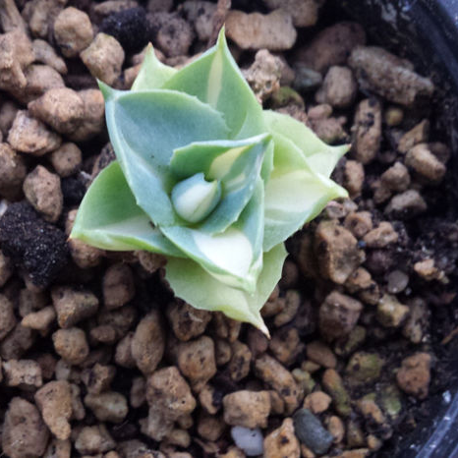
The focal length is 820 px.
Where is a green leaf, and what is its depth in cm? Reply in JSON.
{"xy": [156, 141], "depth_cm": 10.4}
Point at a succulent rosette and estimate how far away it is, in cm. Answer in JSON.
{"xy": [206, 182], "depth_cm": 10.1}
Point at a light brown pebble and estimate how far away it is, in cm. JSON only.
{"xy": [388, 76], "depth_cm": 12.5}
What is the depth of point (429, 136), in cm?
12.8
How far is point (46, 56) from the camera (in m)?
0.126
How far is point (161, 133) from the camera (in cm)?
10.4
